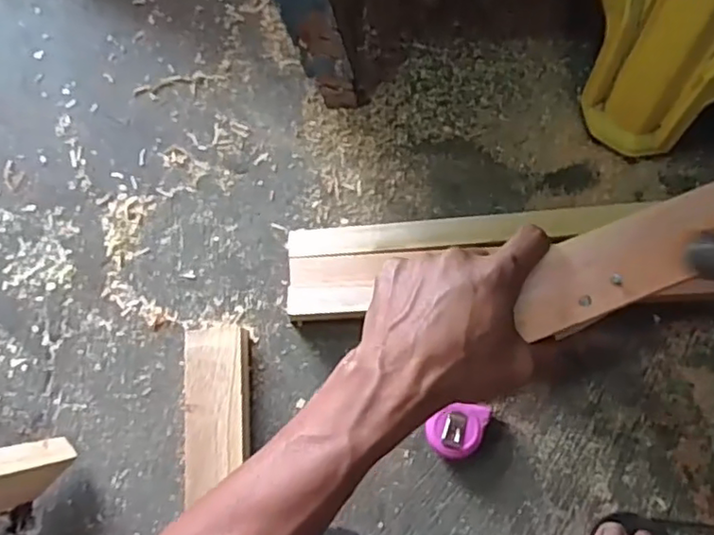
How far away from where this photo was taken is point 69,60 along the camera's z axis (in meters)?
0.80

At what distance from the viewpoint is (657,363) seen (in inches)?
23.92

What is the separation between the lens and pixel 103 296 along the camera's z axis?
0.72 m

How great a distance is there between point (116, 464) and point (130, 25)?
19.86 inches

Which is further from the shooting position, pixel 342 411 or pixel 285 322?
pixel 285 322

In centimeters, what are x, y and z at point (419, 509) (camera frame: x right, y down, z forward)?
(6.5, 24.5, 61.6)

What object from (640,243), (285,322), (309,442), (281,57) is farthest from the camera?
(281,57)

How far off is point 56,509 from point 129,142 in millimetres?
399

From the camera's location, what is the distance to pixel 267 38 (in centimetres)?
77.2

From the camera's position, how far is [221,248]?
71.5 cm

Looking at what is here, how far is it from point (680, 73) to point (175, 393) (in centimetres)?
58.7

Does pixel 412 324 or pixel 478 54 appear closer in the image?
pixel 412 324

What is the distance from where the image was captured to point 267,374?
2.208 feet

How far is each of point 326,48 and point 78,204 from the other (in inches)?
12.96

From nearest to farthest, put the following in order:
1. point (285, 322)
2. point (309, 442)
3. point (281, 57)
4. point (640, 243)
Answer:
point (309, 442) → point (640, 243) → point (285, 322) → point (281, 57)

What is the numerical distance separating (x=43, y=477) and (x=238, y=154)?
15.06 inches

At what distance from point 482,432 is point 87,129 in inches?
22.11

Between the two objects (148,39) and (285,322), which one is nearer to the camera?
(285,322)

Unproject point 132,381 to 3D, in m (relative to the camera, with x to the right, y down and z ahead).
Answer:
(-0.230, 0.121, 0.694)

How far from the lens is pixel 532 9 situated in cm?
71.8

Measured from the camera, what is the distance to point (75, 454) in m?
0.66

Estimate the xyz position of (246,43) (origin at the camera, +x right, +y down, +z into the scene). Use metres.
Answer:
(-0.124, -0.263, 0.774)

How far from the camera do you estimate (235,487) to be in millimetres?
331
